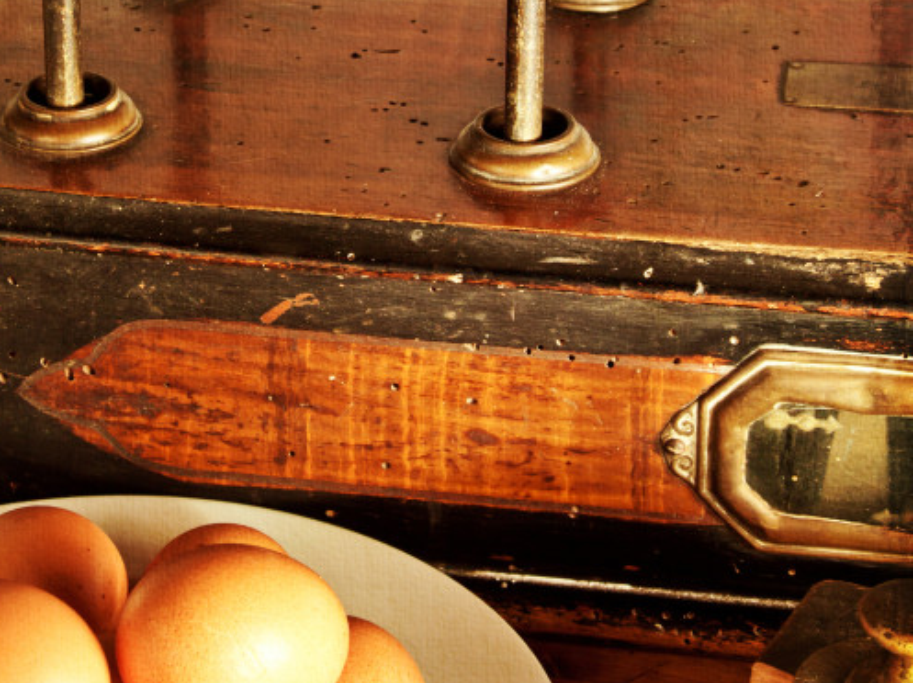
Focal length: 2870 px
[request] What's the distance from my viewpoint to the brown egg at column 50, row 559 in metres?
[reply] 0.744 metres
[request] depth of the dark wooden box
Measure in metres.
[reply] 0.796 metres
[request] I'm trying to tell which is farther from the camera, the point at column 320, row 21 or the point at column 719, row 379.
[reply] the point at column 320, row 21
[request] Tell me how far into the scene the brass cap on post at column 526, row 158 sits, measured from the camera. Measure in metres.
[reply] 0.809 metres
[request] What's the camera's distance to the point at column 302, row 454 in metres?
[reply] 0.826 metres
